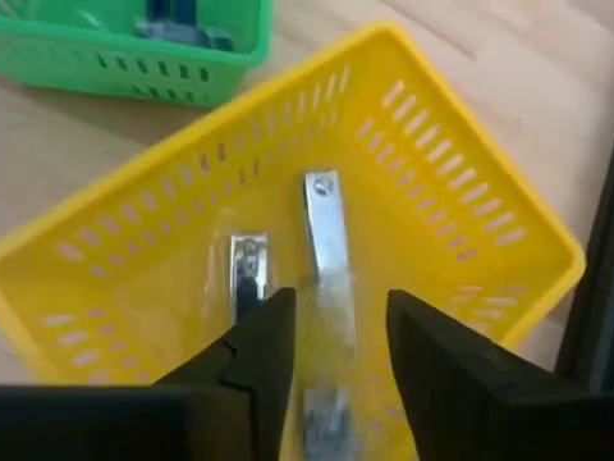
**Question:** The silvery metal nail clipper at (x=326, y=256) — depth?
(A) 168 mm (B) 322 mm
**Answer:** A

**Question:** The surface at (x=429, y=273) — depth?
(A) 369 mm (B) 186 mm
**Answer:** B

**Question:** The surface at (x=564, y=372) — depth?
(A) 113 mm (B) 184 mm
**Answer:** B

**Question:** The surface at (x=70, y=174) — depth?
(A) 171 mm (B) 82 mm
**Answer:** A

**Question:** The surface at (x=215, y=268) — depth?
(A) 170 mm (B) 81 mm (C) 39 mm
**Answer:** A

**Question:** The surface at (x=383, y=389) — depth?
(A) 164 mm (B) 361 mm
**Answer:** A

